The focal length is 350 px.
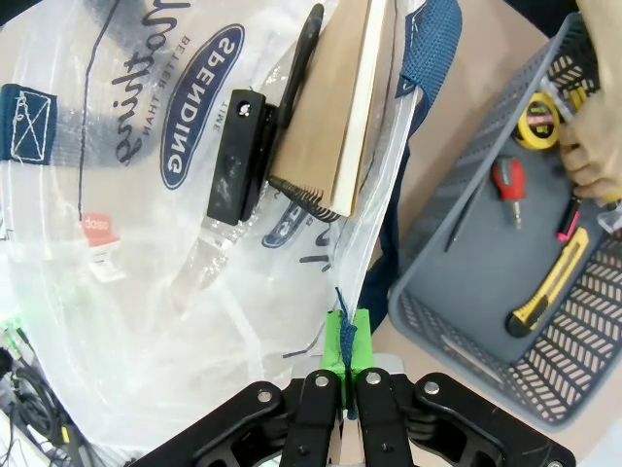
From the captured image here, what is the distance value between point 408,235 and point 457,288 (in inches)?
3.17

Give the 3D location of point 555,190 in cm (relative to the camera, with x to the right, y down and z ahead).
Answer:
(26.2, -5.7, 30.5)

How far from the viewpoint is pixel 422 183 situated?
329 millimetres

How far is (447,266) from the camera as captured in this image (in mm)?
331

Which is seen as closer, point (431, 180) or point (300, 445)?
point (300, 445)

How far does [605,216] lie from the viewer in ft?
0.966

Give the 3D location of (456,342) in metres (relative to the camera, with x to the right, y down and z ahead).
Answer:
(0.135, 0.088, 0.290)

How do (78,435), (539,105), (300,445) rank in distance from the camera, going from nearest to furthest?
(300,445) → (539,105) → (78,435)

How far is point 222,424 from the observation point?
0.083 m

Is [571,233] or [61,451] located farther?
[61,451]

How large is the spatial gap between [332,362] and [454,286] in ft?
0.842

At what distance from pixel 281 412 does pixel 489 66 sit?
377mm

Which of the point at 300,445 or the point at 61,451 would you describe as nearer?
the point at 300,445

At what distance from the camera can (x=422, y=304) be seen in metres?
0.336

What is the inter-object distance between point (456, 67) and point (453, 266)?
0.206m

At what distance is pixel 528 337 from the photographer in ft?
1.060

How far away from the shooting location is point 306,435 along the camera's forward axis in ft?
0.263

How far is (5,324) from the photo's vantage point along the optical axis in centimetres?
53.4

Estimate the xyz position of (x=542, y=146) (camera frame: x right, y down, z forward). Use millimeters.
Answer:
(237, -97, 289)

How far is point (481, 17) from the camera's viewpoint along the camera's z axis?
0.302 m

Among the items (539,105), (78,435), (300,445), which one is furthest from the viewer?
(78,435)

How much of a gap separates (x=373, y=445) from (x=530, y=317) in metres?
0.330

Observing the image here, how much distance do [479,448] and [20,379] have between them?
976 millimetres
